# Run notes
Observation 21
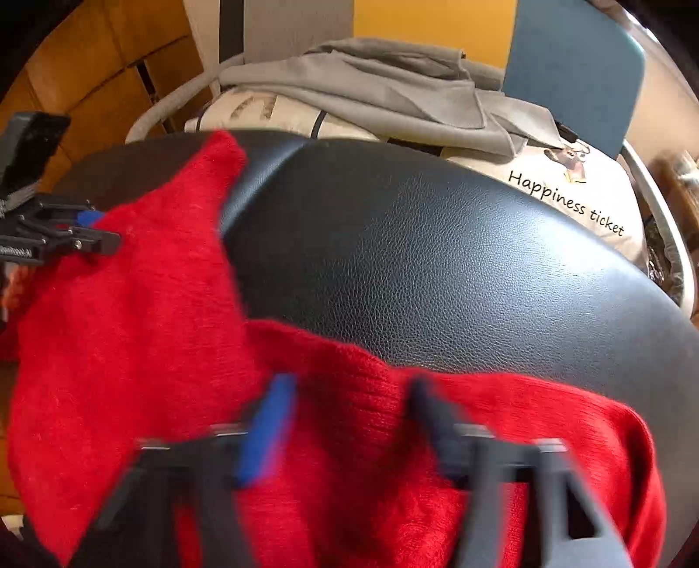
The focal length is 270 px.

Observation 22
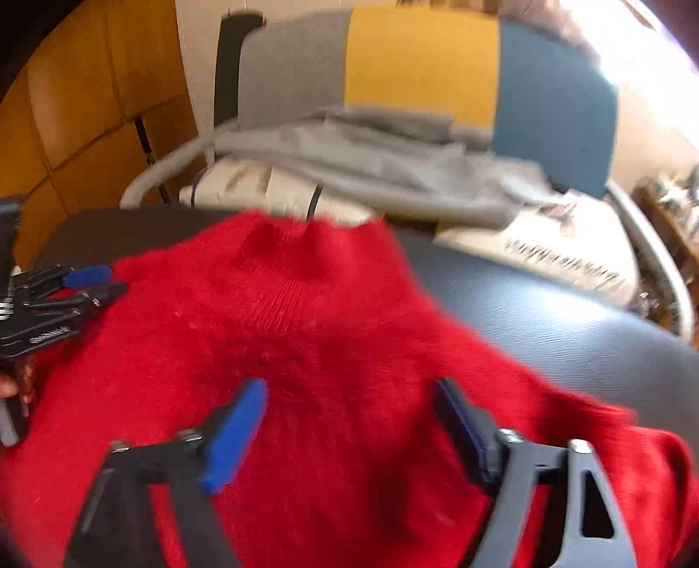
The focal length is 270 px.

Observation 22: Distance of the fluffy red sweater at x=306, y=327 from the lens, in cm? 15.0 cm
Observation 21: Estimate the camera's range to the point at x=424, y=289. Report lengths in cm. 15.9 cm
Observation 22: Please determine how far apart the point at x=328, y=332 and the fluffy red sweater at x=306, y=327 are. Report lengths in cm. 1.3 cm
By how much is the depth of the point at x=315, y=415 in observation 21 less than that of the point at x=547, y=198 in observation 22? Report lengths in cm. 28.1 cm
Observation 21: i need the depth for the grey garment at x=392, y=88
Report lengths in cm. 37.7 cm
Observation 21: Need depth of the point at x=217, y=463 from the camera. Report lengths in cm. 5.7 cm
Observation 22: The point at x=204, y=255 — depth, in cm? 19.3 cm
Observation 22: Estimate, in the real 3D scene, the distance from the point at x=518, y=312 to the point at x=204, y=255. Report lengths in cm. 24.8 cm
